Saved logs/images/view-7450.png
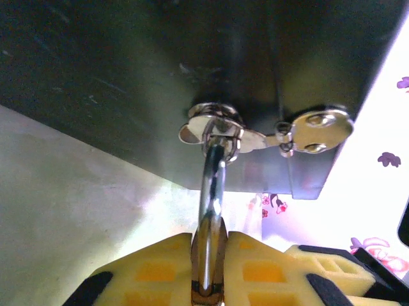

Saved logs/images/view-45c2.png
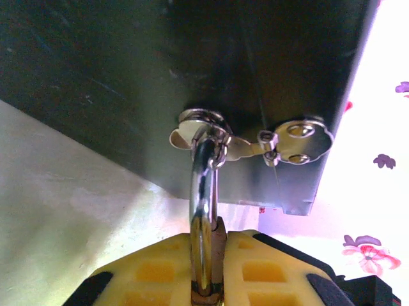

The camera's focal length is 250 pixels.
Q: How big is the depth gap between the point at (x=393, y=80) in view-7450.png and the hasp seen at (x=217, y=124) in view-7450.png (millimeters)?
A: 485 mm
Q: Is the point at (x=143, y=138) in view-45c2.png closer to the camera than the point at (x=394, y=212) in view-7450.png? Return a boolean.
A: true
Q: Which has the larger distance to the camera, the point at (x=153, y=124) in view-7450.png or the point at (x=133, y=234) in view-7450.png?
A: the point at (x=133, y=234) in view-7450.png
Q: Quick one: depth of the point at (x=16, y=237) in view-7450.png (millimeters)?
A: 70 mm
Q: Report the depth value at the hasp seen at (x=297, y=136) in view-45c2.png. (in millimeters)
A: 69 mm
